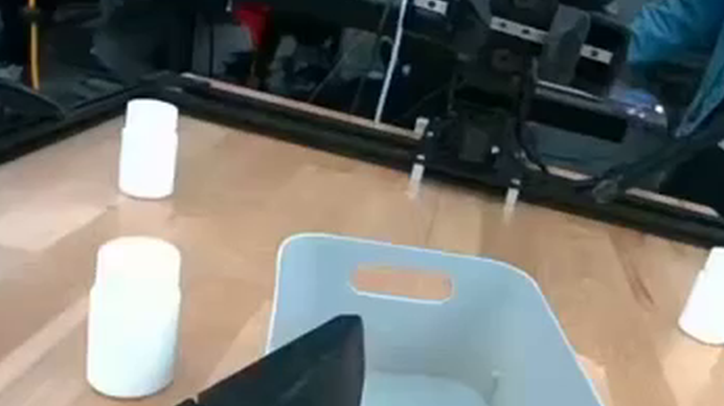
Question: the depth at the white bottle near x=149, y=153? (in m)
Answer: The white bottle near x=149, y=153 sits about 0.530 m away.

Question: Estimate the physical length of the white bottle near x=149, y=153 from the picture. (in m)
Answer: 0.076 m or so.

